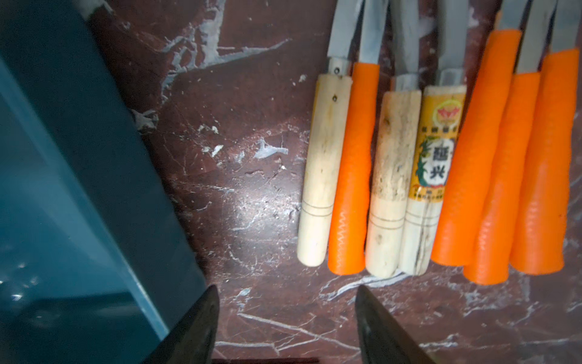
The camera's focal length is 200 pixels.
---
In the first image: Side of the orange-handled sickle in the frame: right.
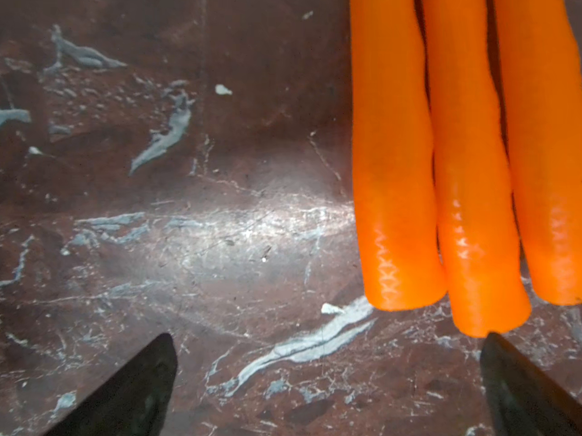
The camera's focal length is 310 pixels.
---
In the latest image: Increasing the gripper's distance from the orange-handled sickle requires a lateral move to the left.
